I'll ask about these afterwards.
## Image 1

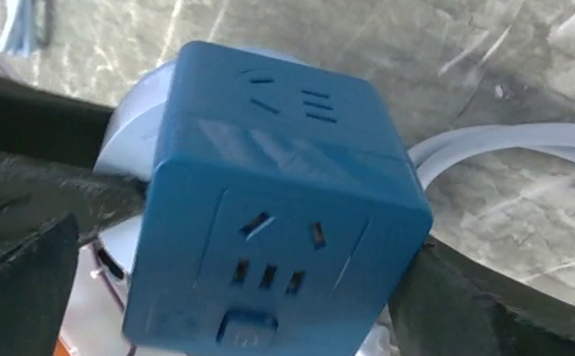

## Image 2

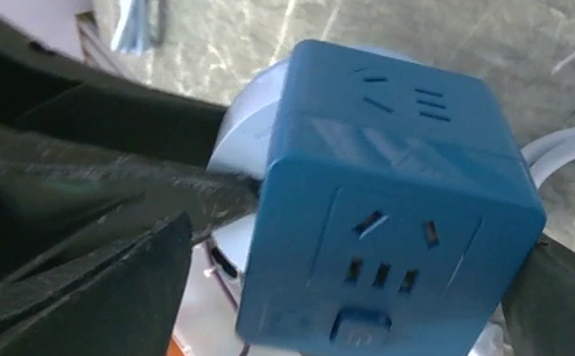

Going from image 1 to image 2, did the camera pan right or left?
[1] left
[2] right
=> [1] left
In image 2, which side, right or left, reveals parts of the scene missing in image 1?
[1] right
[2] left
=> [2] left
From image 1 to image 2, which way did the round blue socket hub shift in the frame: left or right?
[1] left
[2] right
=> [2] right
